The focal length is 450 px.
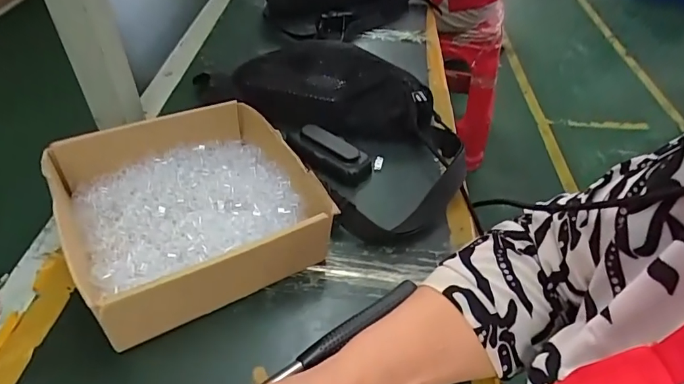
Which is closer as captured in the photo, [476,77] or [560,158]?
[476,77]

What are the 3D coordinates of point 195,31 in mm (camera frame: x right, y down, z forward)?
(-236, -259, 720)

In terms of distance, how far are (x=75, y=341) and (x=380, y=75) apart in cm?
42.7

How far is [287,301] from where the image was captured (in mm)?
406

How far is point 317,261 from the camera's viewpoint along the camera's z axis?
1.424ft

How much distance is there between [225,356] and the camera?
36.5cm

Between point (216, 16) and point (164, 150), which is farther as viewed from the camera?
point (216, 16)

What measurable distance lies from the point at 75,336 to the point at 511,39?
2.19 m

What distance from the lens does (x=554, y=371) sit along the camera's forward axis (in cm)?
29.7

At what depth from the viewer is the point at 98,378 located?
1.121 ft

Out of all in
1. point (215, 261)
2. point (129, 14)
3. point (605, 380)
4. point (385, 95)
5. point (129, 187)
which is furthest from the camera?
point (129, 14)

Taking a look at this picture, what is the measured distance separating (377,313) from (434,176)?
0.22 meters

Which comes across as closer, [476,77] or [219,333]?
[219,333]

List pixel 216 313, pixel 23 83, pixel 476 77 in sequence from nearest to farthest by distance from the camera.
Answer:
pixel 216 313 < pixel 23 83 < pixel 476 77

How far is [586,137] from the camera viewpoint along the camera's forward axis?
5.598 ft

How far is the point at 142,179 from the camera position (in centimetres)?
45.0

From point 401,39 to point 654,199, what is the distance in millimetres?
572

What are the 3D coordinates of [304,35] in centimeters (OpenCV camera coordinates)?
(-5.9, -24.6, 70.0)

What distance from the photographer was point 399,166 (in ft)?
1.81

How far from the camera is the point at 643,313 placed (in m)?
0.26

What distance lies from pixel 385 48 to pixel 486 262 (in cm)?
51.6

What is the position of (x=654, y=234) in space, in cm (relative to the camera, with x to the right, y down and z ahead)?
(18.8, 2.6, 26.8)

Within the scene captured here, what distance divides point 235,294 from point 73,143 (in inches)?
8.39
